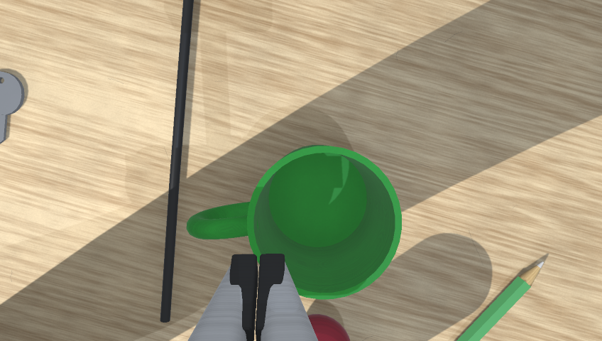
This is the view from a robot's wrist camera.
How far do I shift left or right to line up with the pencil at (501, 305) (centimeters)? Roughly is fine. 14 cm to the right
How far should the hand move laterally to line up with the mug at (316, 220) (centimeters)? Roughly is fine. 3 cm to the right
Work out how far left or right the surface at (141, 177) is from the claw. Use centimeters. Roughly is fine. 9 cm to the left
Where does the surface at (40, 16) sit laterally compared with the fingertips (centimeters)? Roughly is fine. 15 cm to the left
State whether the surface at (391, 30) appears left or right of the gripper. right
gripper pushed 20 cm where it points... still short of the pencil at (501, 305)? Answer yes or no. no
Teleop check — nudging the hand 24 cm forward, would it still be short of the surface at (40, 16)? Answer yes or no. no
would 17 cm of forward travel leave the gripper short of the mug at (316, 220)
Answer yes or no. no
